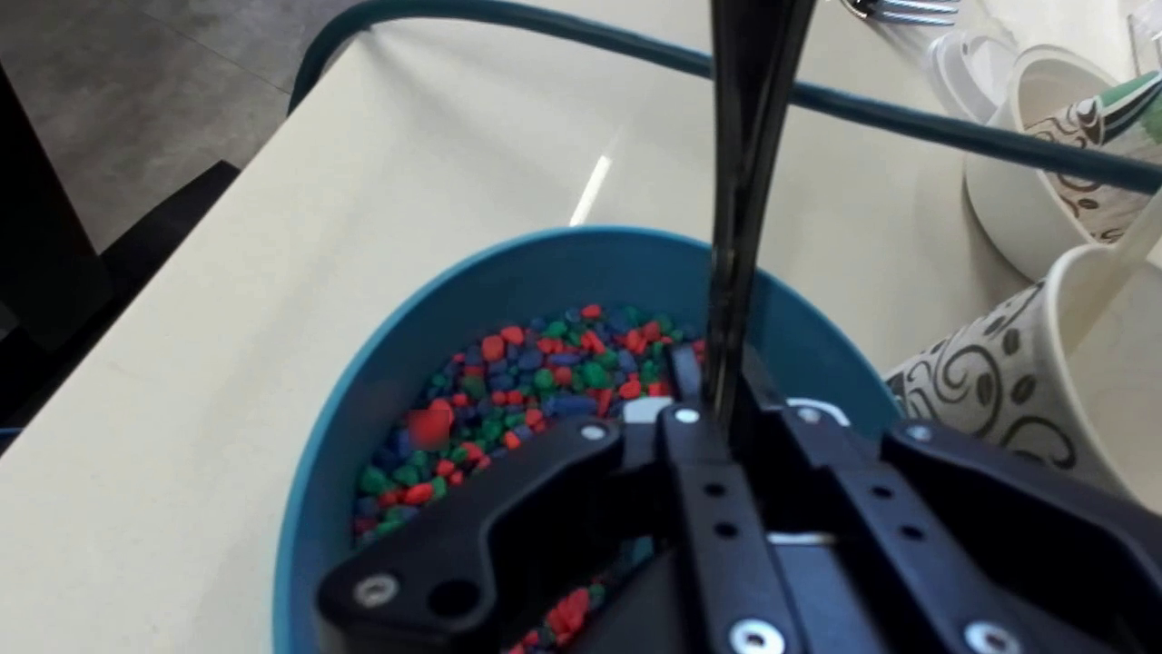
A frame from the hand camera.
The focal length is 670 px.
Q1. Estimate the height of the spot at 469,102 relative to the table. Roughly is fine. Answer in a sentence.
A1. Its height is 0 cm.

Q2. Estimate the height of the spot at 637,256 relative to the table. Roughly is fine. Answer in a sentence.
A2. Its height is 6 cm.

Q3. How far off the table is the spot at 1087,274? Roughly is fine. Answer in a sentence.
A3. It's 10 cm up.

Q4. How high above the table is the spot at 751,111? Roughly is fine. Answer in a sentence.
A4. Its height is 12 cm.

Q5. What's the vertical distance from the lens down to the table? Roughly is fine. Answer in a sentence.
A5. The camera is at 21 cm.

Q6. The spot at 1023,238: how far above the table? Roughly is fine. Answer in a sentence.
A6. Its height is 2 cm.

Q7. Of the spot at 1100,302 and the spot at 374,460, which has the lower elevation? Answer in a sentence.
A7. The spot at 374,460 is lower.

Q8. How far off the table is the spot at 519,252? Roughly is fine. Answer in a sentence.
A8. It's 6 cm up.

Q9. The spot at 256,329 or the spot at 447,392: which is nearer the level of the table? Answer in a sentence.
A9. The spot at 256,329 is lower.

